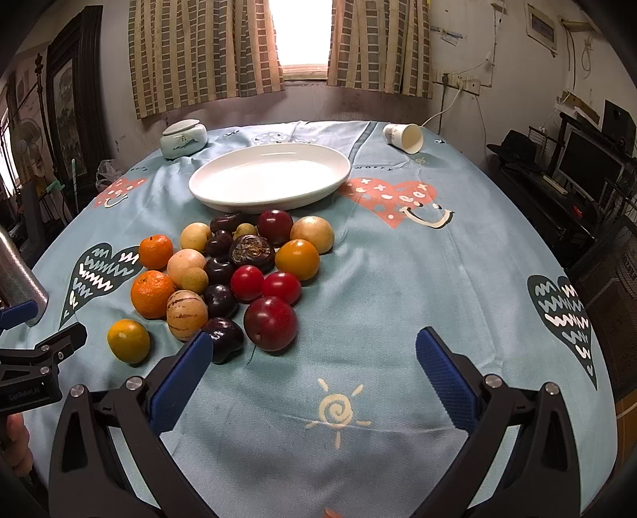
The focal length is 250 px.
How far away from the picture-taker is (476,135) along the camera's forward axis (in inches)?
38.31

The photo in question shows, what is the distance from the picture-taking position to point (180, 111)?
1.024 metres

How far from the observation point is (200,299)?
0.182 metres

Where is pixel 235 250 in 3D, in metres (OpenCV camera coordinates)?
(-0.077, -0.009, 0.229)

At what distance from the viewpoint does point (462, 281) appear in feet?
0.723

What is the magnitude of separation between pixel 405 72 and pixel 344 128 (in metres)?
0.533

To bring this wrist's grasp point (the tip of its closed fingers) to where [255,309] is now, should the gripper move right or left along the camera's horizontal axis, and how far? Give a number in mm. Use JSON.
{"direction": "left", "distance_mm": 44}

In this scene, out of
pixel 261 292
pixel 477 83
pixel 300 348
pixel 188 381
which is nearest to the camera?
pixel 188 381

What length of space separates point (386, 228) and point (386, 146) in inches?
13.18

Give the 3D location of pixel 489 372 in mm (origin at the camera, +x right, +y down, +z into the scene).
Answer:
(140, 90, 145)

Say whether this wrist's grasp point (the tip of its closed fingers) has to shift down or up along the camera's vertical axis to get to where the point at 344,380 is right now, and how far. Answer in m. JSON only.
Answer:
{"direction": "down", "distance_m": 0.049}

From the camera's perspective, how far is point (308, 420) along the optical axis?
5.47 inches

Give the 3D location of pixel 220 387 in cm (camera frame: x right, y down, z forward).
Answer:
(-7.0, 9.3, 15.3)

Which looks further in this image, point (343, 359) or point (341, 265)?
point (341, 265)

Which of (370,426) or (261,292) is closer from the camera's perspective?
(370,426)

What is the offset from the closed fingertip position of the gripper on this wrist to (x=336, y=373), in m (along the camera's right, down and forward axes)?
(0.014, 0.045, 0.035)

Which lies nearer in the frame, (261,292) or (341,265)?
(261,292)

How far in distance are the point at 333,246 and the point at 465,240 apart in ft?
0.548

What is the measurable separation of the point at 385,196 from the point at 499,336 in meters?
0.244

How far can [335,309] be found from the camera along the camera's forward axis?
0.673 ft

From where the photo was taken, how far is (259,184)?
0.372 metres

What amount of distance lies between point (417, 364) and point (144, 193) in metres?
0.526

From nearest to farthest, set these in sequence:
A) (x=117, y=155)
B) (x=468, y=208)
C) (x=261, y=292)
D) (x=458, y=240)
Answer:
(x=261, y=292) → (x=458, y=240) → (x=468, y=208) → (x=117, y=155)

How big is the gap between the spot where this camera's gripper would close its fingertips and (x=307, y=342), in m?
0.062

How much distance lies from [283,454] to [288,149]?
477mm

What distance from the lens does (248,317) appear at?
170 millimetres

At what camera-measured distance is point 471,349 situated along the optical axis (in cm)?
16.6
